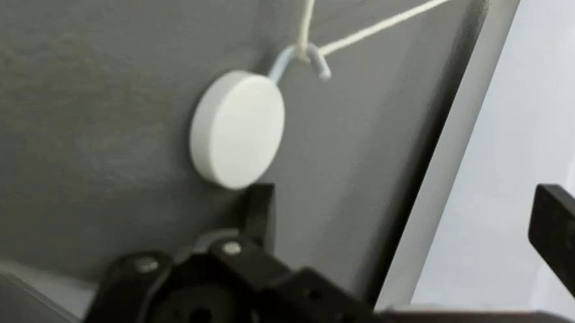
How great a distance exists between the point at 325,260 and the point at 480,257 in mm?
97

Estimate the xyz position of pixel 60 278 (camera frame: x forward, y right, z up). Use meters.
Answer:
(0.109, -0.050, -0.026)

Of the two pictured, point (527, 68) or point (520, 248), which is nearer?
point (520, 248)

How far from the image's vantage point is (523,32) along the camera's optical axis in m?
0.312

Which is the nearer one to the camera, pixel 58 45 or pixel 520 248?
pixel 58 45

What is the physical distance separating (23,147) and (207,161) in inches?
1.85

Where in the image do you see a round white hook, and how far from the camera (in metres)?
(245,131), 0.137 metres

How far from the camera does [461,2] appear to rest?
0.289 metres

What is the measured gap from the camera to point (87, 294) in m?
0.118

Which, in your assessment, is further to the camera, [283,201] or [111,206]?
[283,201]

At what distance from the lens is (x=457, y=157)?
300 millimetres

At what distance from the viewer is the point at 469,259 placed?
26.7cm

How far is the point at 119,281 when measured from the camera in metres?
0.104

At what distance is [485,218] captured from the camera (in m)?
0.273

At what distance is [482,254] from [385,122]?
0.095 meters

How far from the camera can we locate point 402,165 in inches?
11.46

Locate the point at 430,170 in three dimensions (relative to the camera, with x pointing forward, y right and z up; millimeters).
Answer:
(307, 94, -6)

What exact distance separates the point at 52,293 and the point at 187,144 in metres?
0.046
